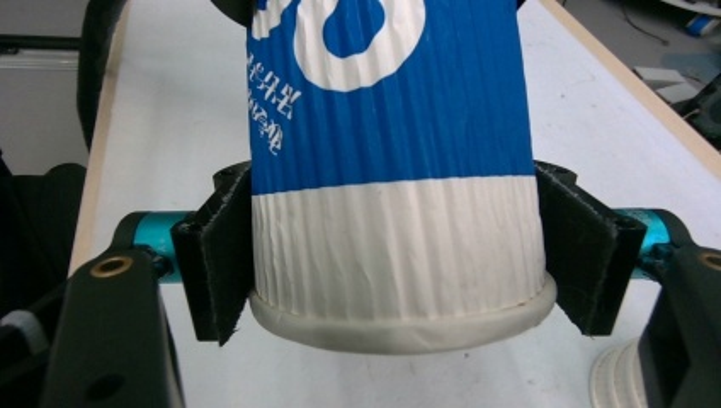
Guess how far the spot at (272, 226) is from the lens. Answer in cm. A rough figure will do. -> About 8 centimeters.
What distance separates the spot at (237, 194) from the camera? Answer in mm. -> About 89 millimeters.
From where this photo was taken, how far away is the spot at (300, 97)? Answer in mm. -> About 75 millimeters.
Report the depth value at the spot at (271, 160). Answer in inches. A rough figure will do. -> About 3 inches.
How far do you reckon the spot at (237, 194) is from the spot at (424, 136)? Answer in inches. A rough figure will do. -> About 2 inches.
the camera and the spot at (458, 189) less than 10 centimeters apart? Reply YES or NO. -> YES.
